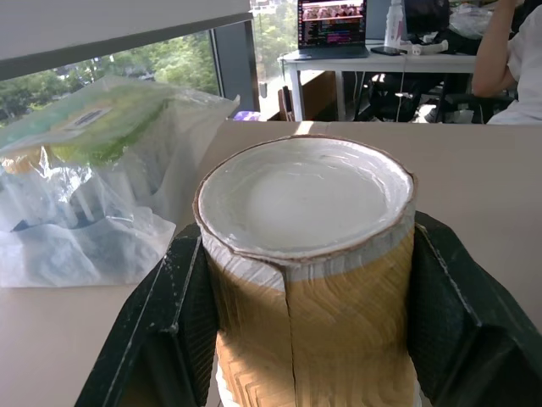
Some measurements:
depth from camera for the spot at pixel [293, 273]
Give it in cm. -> ~6.1 cm
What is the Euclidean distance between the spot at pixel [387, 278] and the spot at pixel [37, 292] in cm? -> ~26.5 cm
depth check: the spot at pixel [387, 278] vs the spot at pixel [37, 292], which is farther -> the spot at pixel [37, 292]
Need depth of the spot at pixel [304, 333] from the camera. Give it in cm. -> ~6.8 cm
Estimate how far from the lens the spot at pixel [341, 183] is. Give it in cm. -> ~8.4 cm
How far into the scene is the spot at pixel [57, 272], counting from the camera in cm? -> ~25.1 cm
